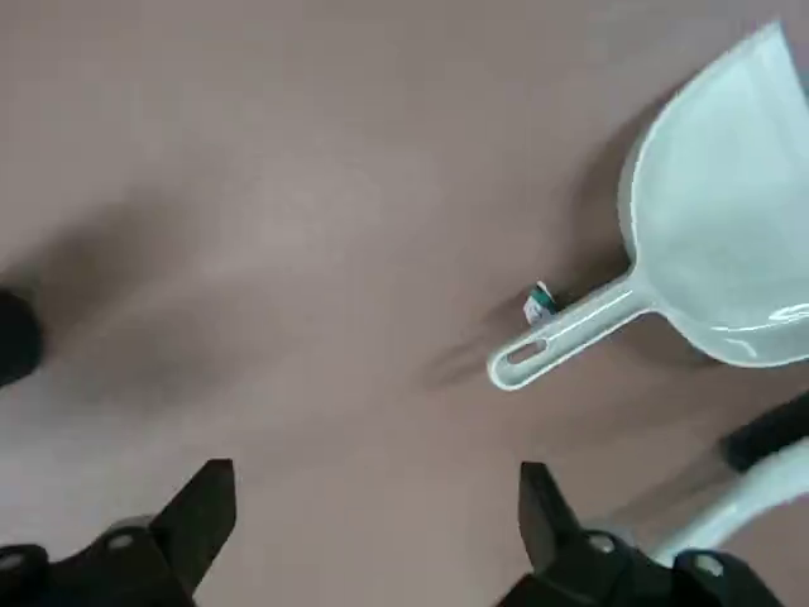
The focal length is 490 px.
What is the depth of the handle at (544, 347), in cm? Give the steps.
Actual span ≈ 12.9 cm
Edge pixels: (491, 380), (636, 291)
Apparent span = √((636 − 491)² + (380 − 291)²) = 170 px
Depth = focal length × actual span / apparent span = 490 × 12.9 / 170 = 37.2 cm
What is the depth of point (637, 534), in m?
0.464
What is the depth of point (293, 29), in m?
0.388
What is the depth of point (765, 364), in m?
0.382
